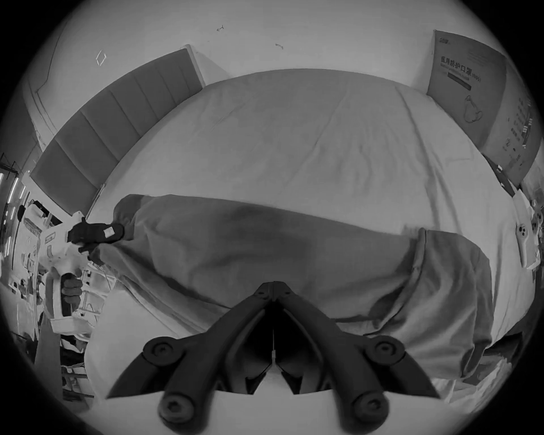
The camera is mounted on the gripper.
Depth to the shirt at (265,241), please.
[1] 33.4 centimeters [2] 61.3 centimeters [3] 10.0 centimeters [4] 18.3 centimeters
[4]
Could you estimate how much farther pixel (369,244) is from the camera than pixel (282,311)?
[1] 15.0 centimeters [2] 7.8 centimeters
[2]
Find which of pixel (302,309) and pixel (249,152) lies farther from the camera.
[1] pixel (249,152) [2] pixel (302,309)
[1]
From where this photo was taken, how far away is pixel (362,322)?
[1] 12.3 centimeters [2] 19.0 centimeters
[1]
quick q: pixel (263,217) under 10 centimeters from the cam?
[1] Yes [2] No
[2]
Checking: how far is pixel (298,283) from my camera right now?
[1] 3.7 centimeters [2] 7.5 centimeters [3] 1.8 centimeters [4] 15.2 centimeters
[4]
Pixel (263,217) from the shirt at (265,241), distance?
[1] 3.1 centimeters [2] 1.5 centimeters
[1]
